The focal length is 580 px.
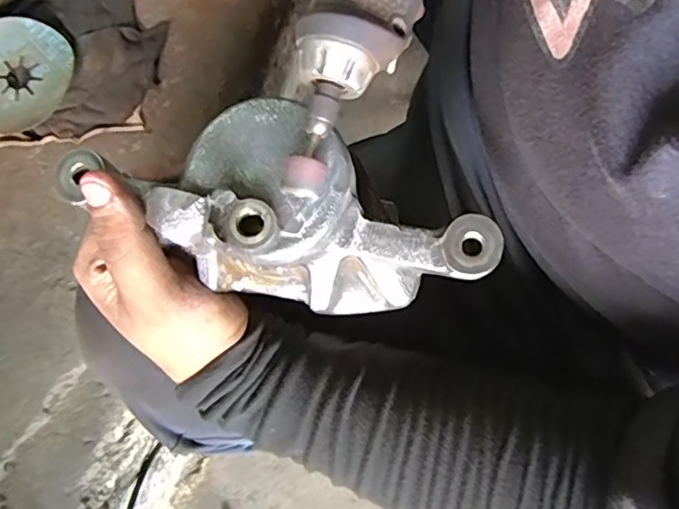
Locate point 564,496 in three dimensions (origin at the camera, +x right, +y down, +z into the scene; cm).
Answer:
(8.7, 9.3, 22.3)

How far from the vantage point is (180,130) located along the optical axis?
1.837 ft

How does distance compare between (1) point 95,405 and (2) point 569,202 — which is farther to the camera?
(1) point 95,405

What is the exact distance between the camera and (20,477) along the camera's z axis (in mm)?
516

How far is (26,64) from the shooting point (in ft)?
1.859

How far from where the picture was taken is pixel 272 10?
590 mm

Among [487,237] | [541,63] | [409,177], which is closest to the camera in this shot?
[541,63]

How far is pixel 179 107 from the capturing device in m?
0.566

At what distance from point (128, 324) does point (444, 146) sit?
0.198 metres

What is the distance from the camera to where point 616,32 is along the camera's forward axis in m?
0.138

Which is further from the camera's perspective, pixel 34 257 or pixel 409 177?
pixel 34 257

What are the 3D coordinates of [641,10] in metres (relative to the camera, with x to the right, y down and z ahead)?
(0.070, -0.057, 0.134)

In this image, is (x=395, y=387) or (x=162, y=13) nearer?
(x=395, y=387)

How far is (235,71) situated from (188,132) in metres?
0.077

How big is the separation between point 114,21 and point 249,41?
13.3cm

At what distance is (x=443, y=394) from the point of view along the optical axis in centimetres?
25.4

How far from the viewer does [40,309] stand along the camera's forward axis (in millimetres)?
534

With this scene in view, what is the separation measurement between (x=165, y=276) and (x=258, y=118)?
7.5 cm

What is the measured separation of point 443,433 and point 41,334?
1.391 feet

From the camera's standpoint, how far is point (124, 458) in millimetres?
550

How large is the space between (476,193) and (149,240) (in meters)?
0.171

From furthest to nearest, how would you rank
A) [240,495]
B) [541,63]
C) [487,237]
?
[240,495]
[487,237]
[541,63]

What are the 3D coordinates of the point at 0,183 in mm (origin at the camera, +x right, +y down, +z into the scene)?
(-319, -67, 559)
